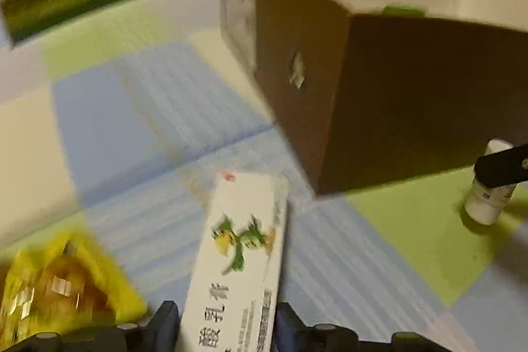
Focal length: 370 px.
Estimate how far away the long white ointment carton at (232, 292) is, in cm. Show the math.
Real size ~ 3.6 cm
Edges: (189, 287), (277, 298)
Size in the image = sqrt((277 - 189)**2 + (298 - 287)**2) = 89 px
Depth = focal length * real size / size in the image = 370 * 3.6 / 89 = 15.0 cm
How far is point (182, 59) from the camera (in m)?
0.330
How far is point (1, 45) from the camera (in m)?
0.392
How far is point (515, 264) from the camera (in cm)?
18.8
